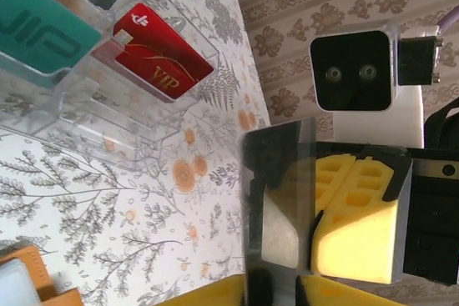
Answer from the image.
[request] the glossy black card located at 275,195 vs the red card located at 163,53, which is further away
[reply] The red card is deeper.
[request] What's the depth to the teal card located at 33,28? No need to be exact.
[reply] The depth is 19 centimetres.
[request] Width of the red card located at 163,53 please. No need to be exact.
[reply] roughly 5 centimetres
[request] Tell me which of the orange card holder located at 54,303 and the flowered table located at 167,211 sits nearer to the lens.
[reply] Looks like the orange card holder.
